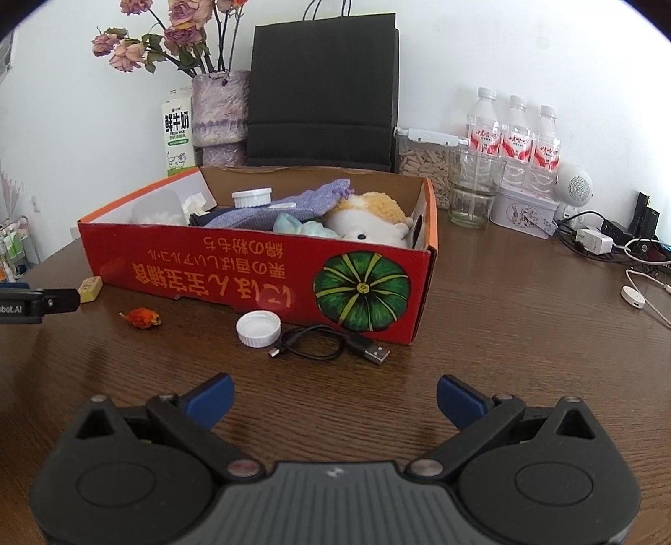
Between the claim that the cap near (258,329) is further left than the plush toy and the claim that the plush toy is further left than the cap near (258,329), which is correct, the first claim or the second claim?
1) the second claim
2) the first claim
Answer: 2) the first claim
Is the wrapper the wrong answer to 'which is more to the right in this image, the wrapper or the cap near (258,329)?'
1) no
2) yes
Answer: 2) yes
Is it accurate to tell a viewer of this photo that the wrapper sits on the left side of the plush toy?
1) yes
2) no
Answer: 1) yes
